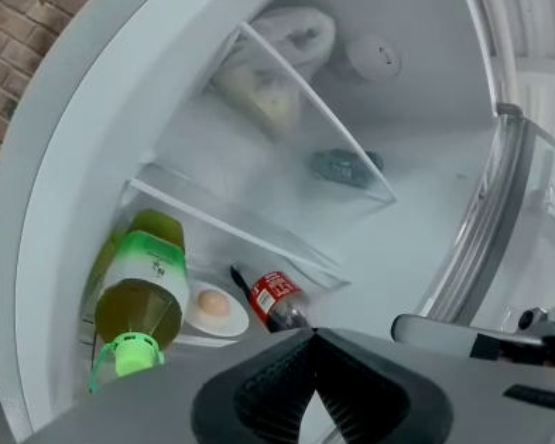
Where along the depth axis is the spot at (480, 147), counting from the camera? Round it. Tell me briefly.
The spot at (480, 147) has a depth from the camera of 11 in.
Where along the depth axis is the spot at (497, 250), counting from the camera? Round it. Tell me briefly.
The spot at (497, 250) has a depth from the camera of 9 in.
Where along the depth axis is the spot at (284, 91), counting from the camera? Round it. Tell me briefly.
The spot at (284, 91) has a depth from the camera of 16 in.
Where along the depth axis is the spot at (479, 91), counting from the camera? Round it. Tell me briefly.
The spot at (479, 91) has a depth from the camera of 9 in.
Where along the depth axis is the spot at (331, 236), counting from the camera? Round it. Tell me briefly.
The spot at (331, 236) has a depth from the camera of 20 in.
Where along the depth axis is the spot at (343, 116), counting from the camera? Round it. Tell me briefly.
The spot at (343, 116) has a depth from the camera of 23 in.
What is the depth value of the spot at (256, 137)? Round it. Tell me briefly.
From where the picture was taken, the spot at (256, 137) is about 20 in away.
